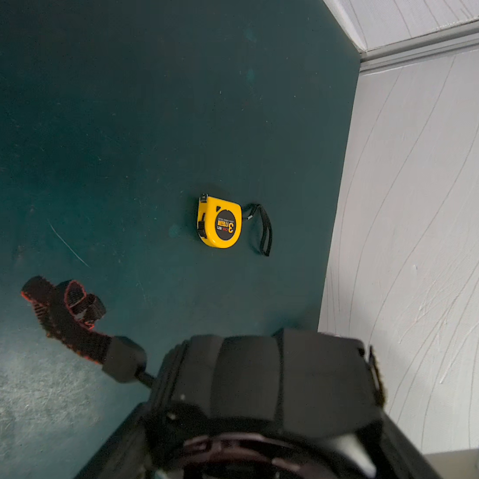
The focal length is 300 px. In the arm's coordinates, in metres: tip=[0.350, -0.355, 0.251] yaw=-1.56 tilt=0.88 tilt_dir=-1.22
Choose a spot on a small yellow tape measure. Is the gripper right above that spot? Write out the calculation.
Small yellow tape measure: at (220, 216)
Where the gripper would land: (47, 279)
Error right in the picture ≈ 0.167 m
Error up in the picture ≈ 0.039 m
Picture right, in the arm's axes = (cos(yaw), sin(yaw)) = (cos(-1.56), sin(-1.56)) = (0.011, -1.000)
Picture up, in the arm's axes = (-sin(yaw), cos(yaw)) = (1.000, 0.011)
Move = error right × picture right + error up × picture up = 0.167 × (0.011, -1.000) + 0.039 × (1.000, 0.011) = (0.041, -0.167) m
New position = tip + move = (0.350, -0.355) + (0.041, -0.167) = (0.391, -0.522) m
Distance to move = √(0.041² + (-0.167)²) = 0.172 m
Lined up (within 0.02 m)? 0.172 ≥ 0.02, so no
